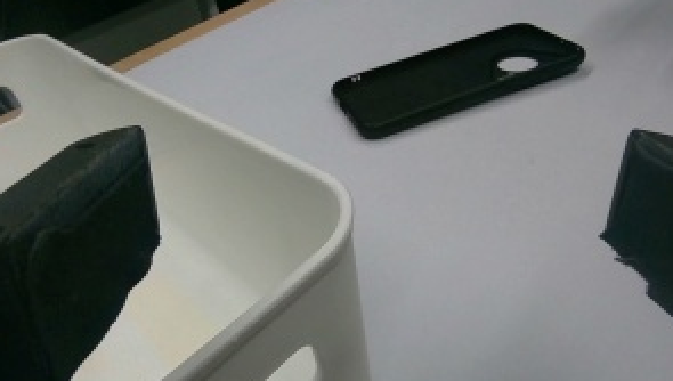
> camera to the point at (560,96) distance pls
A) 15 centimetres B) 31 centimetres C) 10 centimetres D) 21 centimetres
B)
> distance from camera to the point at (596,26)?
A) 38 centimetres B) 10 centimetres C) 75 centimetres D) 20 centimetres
A)
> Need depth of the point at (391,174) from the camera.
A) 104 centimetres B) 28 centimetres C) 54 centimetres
B)
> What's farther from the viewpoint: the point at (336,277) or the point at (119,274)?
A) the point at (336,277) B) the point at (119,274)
A)
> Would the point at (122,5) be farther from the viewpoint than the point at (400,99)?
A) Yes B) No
A)
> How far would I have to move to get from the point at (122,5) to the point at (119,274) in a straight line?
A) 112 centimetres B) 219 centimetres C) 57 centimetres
B)
